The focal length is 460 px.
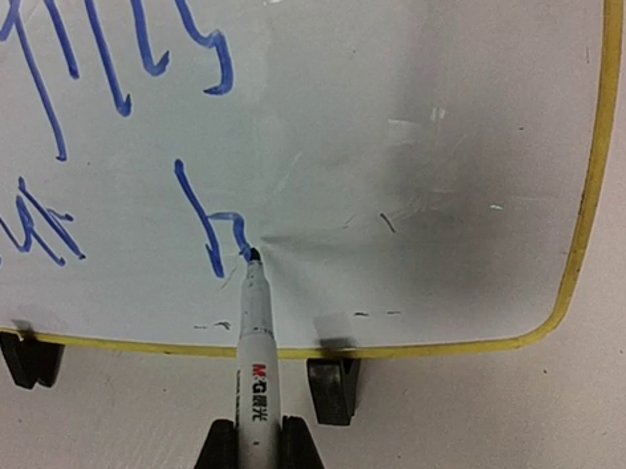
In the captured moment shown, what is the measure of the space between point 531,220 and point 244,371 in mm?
98

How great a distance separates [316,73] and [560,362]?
162mm

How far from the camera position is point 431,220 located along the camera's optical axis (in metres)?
0.14

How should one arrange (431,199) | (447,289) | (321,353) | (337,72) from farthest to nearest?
(321,353) > (447,289) > (431,199) > (337,72)

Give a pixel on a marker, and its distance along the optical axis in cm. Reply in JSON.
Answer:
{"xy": [252, 343], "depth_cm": 11.0}

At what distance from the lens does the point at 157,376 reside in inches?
8.04

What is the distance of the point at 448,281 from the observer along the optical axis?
0.499ft

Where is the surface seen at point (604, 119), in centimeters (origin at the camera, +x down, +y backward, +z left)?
(-3.1, -11.3, -8.6)

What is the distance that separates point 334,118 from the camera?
0.12m

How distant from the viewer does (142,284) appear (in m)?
0.17

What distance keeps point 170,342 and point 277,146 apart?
0.350ft

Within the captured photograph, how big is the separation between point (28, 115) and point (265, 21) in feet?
0.28

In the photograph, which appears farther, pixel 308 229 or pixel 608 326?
pixel 608 326

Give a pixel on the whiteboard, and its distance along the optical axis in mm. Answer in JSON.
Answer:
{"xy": [443, 85], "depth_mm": 113}

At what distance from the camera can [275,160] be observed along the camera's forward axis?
130 mm

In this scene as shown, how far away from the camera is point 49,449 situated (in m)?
0.19

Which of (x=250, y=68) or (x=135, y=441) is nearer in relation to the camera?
(x=250, y=68)

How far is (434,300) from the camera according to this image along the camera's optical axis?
158 mm

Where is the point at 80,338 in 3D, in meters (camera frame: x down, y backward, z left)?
(0.052, -0.196, 0.110)
